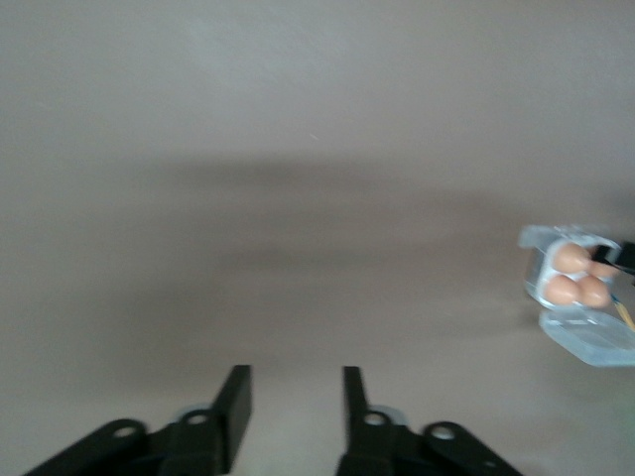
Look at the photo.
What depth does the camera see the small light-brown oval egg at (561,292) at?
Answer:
about 49.6 cm
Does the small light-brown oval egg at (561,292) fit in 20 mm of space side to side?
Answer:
no
